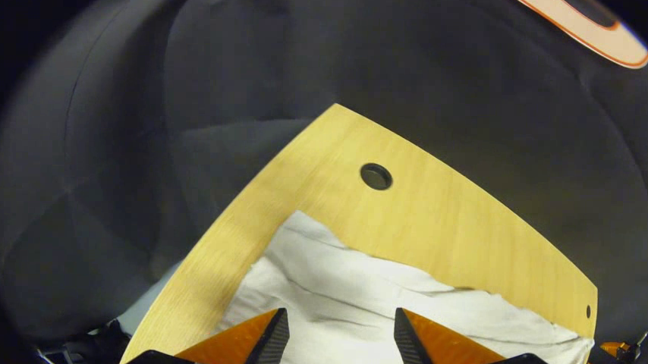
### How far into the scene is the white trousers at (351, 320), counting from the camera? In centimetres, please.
About 23.1 cm.

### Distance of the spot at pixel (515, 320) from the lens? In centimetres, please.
About 26.3 cm.

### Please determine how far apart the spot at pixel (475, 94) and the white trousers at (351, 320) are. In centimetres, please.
About 41.4 cm.

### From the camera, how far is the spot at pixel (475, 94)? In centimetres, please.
About 31.6 cm.

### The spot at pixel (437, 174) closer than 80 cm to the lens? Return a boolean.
True

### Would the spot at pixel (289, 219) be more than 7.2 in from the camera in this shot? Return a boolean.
True

